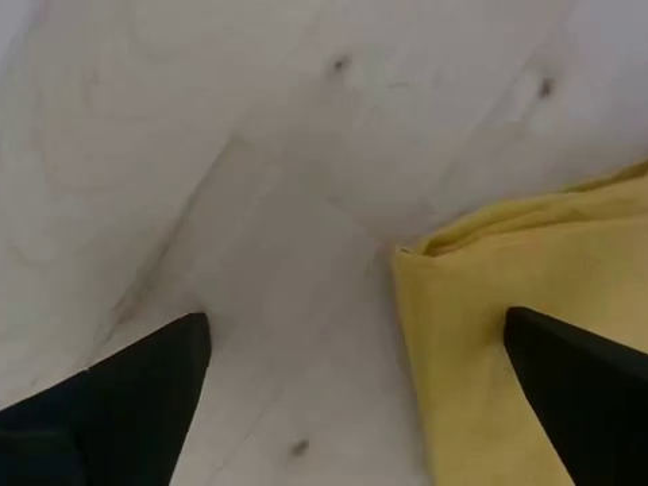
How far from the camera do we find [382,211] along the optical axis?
99 millimetres

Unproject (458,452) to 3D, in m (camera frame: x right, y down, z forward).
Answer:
(0.034, 0.053, 0.111)

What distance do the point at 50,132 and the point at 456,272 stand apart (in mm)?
92

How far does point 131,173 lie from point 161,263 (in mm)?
20

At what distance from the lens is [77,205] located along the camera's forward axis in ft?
0.30

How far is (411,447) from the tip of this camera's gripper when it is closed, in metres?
0.04

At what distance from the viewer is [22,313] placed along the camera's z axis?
3.67 inches

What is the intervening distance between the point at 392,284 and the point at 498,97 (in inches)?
1.88

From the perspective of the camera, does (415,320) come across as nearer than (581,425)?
No

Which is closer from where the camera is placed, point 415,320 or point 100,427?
point 100,427

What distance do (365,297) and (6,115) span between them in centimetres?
8.4

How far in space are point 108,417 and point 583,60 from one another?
11.7 centimetres

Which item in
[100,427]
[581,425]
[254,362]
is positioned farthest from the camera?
[254,362]

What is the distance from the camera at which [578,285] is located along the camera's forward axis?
0.10 metres

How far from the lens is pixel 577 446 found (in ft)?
0.27

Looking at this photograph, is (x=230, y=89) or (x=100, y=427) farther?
(x=230, y=89)

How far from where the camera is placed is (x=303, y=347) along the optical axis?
103 mm

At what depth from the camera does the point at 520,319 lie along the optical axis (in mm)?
100

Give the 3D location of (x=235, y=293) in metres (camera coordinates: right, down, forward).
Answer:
(-0.020, 0.011, 0.098)

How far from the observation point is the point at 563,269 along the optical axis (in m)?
0.10

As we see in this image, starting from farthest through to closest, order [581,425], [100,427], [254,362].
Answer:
[254,362] > [581,425] > [100,427]

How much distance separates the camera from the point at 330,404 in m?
0.11

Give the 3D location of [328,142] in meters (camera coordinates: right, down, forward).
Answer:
(0.001, -0.022, 0.094)

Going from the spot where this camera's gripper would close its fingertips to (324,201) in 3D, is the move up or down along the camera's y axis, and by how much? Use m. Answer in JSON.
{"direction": "up", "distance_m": 0.029}

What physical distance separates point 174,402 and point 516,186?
8.8cm

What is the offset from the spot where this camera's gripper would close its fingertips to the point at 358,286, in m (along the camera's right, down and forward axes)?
(0.001, -0.010, -0.008)

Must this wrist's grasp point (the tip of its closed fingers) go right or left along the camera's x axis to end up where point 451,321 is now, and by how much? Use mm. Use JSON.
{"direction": "right", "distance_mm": 23}
